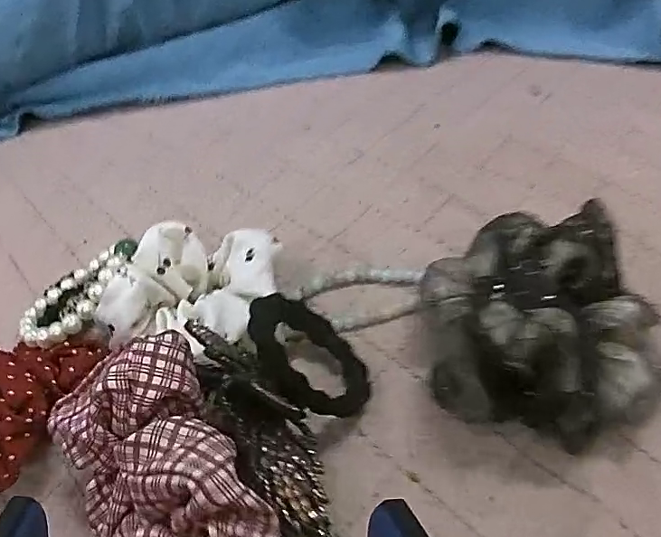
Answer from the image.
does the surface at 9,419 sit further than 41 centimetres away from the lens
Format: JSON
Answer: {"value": false}
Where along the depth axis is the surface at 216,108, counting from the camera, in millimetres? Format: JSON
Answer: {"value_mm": 421}
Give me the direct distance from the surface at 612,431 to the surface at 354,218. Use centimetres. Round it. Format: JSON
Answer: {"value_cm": 17}
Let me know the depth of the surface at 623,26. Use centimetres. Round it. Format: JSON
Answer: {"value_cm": 41}
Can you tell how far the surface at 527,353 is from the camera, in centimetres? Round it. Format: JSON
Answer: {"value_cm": 17}
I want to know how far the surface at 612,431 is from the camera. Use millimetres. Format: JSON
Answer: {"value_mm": 183}
